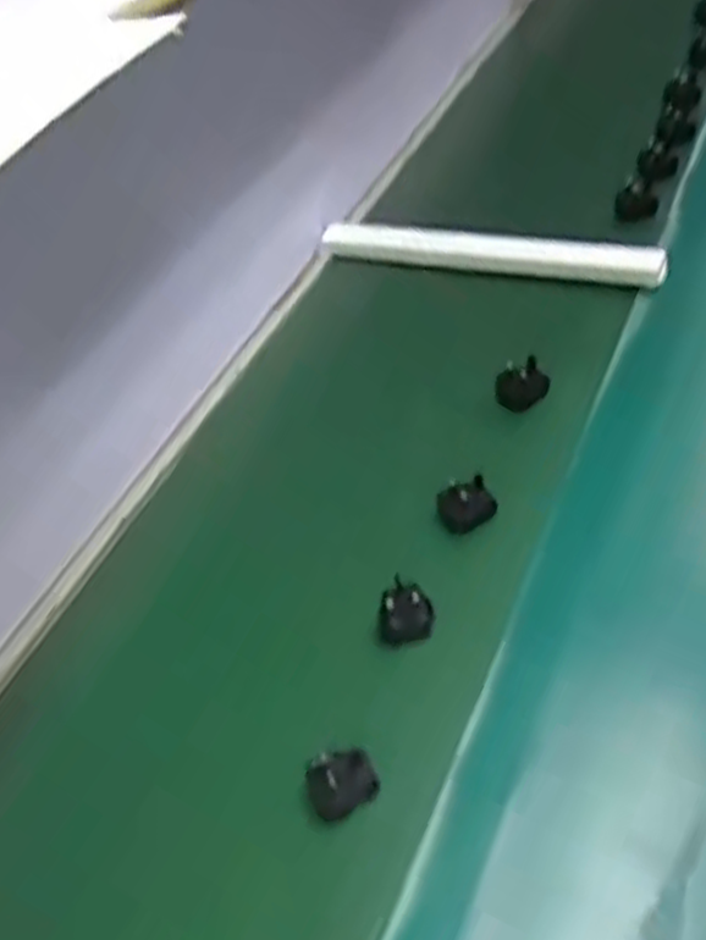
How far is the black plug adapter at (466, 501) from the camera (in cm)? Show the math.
Edge pixels: (438, 522), (491, 491)
True size ~ 5.7 cm
Size in the image = sqrt((491 - 438)**2 + (522 - 491)**2) = 61 px
Focal length ~ 910 px
Distance = focal length * true size / size in the image = 910 * 5.7 / 61 = 85.0 cm
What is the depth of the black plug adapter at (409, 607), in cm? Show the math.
Edge pixels: (396, 574), (396, 649)
True size ~ 6.3 cm
Size in the image = 649 - 574 = 75 px
Distance = focal length * true size / size in the image = 910 * 6.3 / 75 = 76.4 cm
